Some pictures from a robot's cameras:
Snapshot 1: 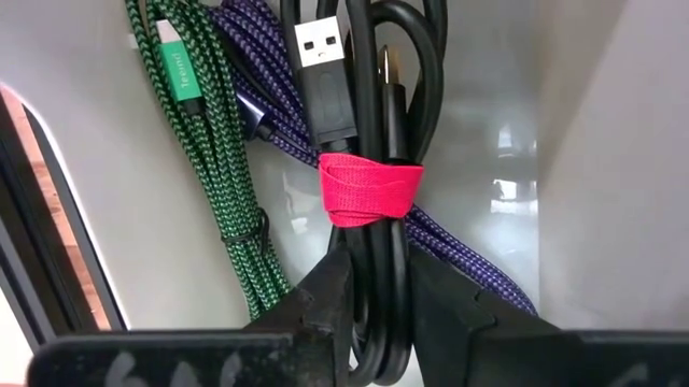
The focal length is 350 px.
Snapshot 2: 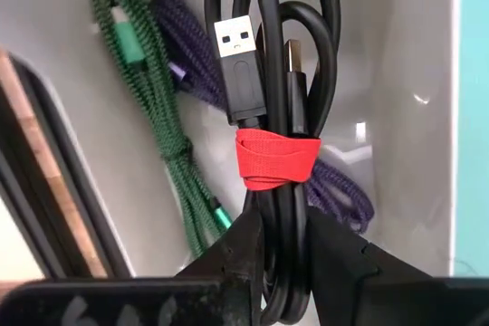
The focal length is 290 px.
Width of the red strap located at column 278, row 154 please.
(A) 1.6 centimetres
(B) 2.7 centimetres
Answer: (A) 1.6 centimetres
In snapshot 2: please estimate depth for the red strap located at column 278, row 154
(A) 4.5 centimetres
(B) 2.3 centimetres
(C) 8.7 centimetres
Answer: (C) 8.7 centimetres
